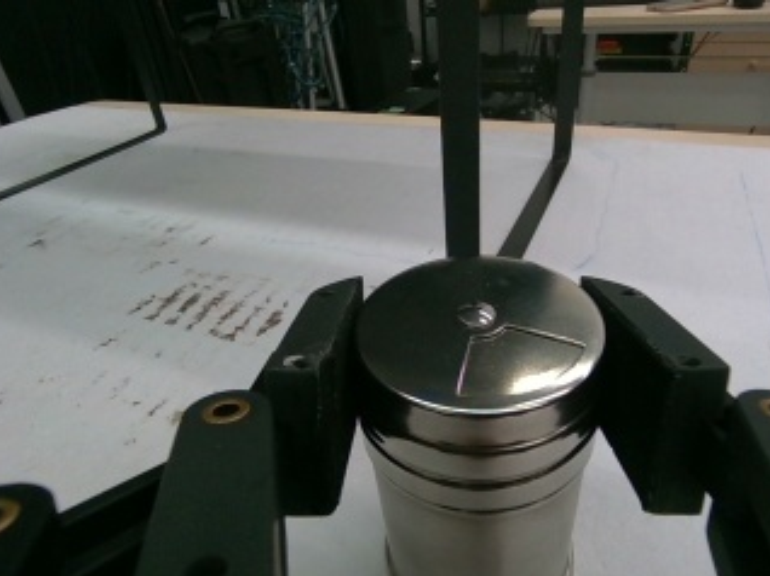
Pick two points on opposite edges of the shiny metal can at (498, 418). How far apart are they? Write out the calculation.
True size ≈ 3.1 cm
Endpoints: (361, 418), (592, 418)
Size in the image = 592 - 361 = 231 px
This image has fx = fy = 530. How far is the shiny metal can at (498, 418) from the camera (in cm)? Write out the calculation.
Depth = focal length × true size / size in the image = 530 × 3.1 / 231 = 7.1 cm
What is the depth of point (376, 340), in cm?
7.4
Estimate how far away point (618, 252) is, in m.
0.25
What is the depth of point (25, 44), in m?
1.66
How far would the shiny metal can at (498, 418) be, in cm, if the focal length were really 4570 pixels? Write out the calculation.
Depth = focal length × true size / size in the image = 4570 × 3.1 / 231 = 61.3 cm
